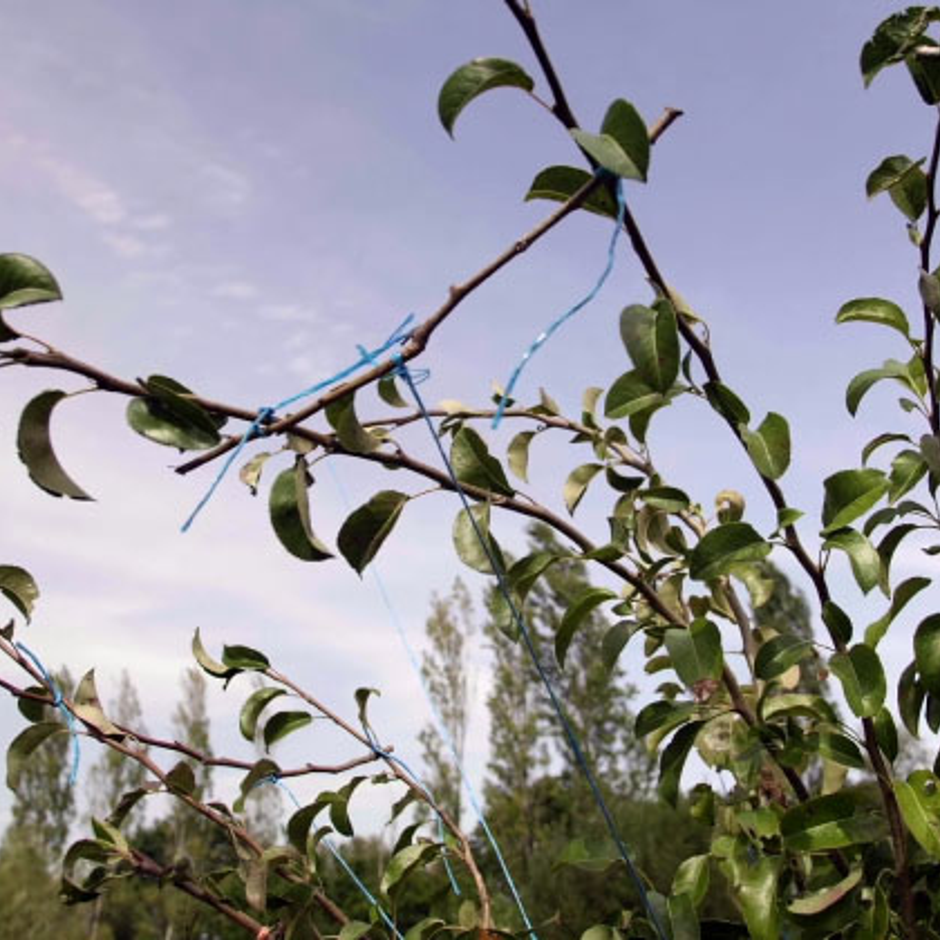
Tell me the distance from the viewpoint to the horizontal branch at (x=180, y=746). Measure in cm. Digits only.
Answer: 113.5
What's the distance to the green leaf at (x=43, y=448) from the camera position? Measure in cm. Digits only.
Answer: 85.3
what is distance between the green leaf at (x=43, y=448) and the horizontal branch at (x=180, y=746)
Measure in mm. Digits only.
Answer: 354
